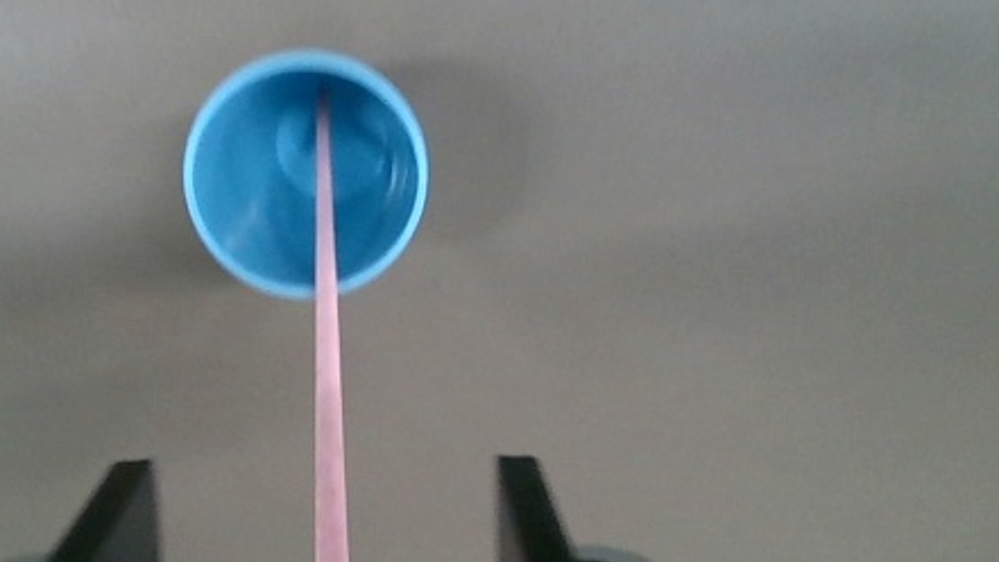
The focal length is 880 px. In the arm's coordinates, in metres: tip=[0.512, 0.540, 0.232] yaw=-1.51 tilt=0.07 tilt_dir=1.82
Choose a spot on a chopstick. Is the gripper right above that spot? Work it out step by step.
Chopstick: at (329, 397)
Where the gripper would land: (388, 243)
Gap right in the picture ≈ -0.006 m
Gap up in the picture ≈ -0.005 m
Picture right, in the arm's axes = (cos(yaw), sin(yaw)) = (cos(-1.51), sin(-1.51)) = (0.061, -0.998)
Picture up, in the arm's axes = (-sin(yaw), cos(yaw)) = (0.998, 0.061)
Move = gap right · picture right + gap up · picture up = -0.006 · (0.061, -0.998) + (-0.005) · (0.998, 0.061) = (-0.005, 0.006) m
Goal = tip + move = (0.512, 0.540) + (-0.005, 0.006) = (0.507, 0.546) m
Distance to move = √((-0.005)² + 0.006²) = 0.008 m
Lined up (within 0.02 m)? 0.008 < 0.02, so yes
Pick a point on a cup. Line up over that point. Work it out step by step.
Cup: at (245, 184)
Where the gripper would land: (388, 243)
Gap right in the picture ≈ -0.052 m
Gap up in the picture ≈ 0.034 m
Picture right, in the arm's axes = (cos(yaw), sin(yaw)) = (cos(-1.51), sin(-1.51)) = (0.061, -0.998)
Picture up, in the arm's axes = (-sin(yaw), cos(yaw)) = (0.998, 0.061)
Move = gap right · picture right + gap up · picture up = -0.052 · (0.061, -0.998) + 0.034 · (0.998, 0.061) = (0.031, 0.054) m
Goal = tip + move = (0.512, 0.540) + (0.031, 0.054) = (0.543, 0.594) m
Distance to move = √(0.031² + 0.054²) = 0.062 m
Lined up to begin with (within 0.02 m)? 0.062 ≥ 0.02, so no
